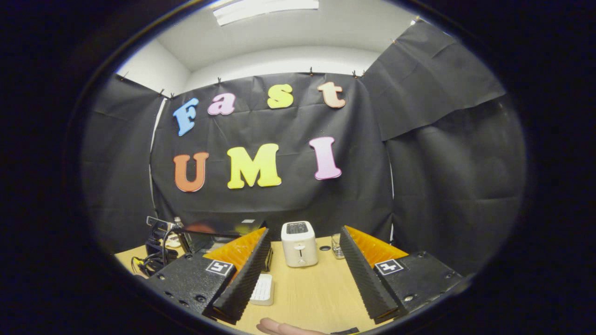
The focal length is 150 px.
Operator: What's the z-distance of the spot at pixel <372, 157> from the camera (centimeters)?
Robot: Roughly 92.9 centimeters from the viewpoint.
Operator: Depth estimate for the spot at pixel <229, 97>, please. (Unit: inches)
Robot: It's about 37.9 inches away.
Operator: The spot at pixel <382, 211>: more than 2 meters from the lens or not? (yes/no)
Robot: no
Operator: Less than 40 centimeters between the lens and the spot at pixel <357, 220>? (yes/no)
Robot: no
